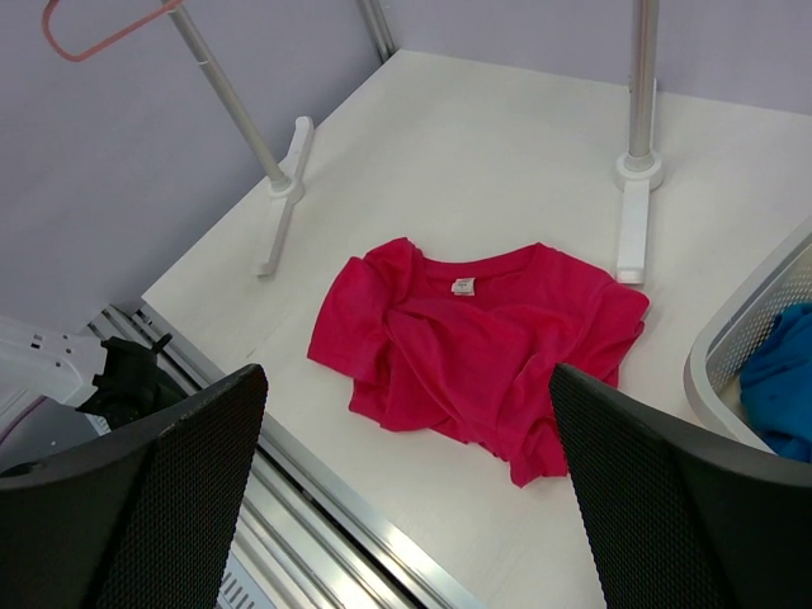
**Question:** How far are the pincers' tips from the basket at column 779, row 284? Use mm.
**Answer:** I'd put it at 342 millimetres.

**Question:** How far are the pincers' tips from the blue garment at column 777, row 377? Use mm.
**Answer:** I'd put it at 393 millimetres.

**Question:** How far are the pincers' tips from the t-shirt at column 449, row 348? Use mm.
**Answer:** I'd put it at 392 millimetres.

